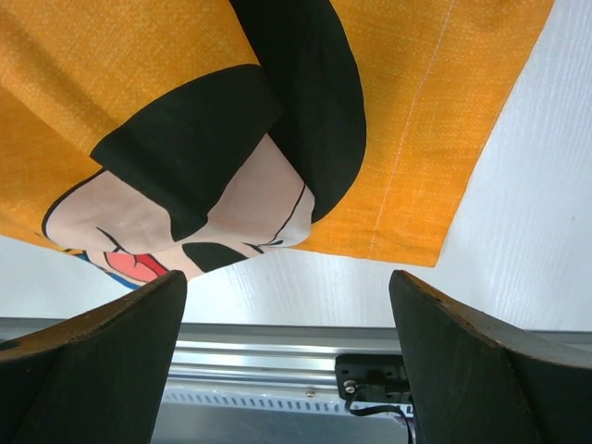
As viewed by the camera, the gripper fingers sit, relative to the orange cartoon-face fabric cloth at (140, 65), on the right.
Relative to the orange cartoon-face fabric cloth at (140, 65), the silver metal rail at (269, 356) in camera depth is farther.
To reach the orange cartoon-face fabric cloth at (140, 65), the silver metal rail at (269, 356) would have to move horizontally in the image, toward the left.
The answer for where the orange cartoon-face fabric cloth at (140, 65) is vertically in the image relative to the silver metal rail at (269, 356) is up.
